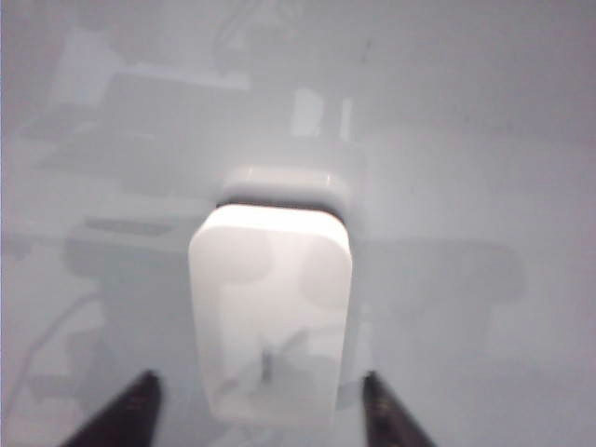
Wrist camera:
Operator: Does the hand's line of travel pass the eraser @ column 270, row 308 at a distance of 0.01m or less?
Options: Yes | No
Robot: No
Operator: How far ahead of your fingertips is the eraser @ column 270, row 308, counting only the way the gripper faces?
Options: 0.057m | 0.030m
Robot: 0.057m
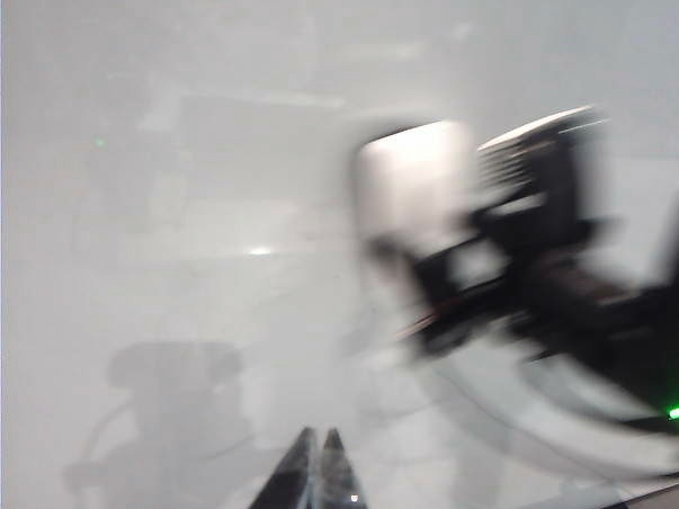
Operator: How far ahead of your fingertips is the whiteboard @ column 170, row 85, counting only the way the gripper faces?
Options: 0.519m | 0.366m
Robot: 0.366m
